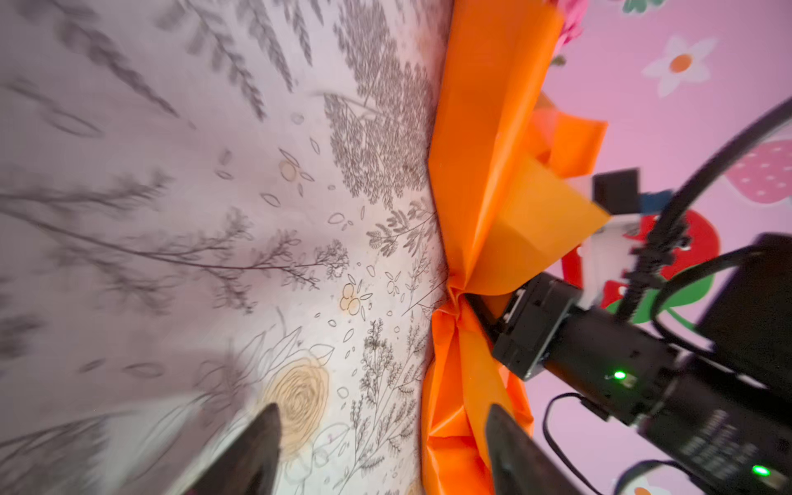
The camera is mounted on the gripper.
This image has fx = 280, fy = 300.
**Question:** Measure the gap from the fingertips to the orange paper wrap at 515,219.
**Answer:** roughly 143 millimeters

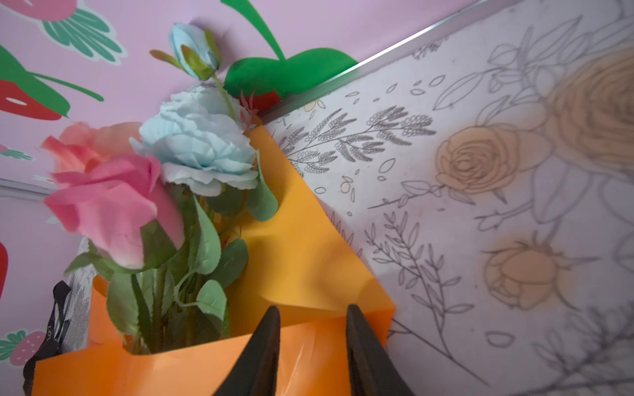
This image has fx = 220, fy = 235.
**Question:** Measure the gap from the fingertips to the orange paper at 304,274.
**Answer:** roughly 26 millimeters

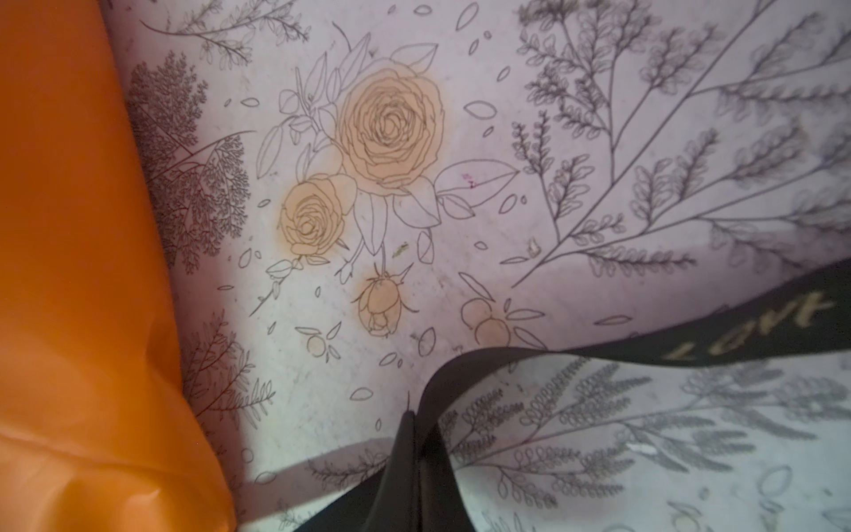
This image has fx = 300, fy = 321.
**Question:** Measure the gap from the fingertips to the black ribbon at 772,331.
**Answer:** roughly 96 millimeters

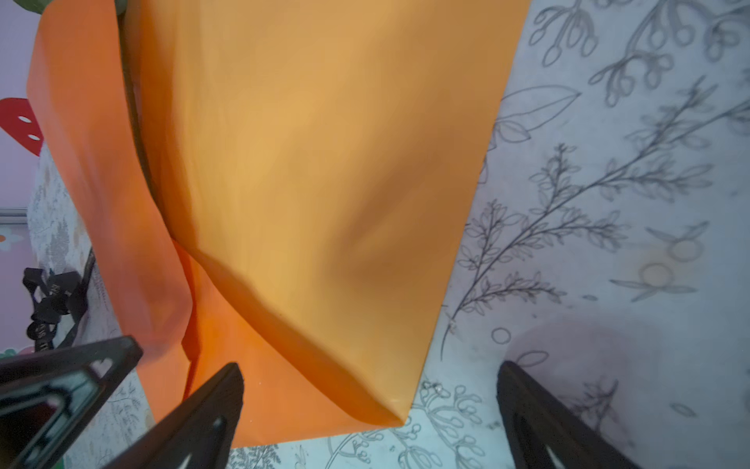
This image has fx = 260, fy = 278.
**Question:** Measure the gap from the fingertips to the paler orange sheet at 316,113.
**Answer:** roughly 119 millimeters

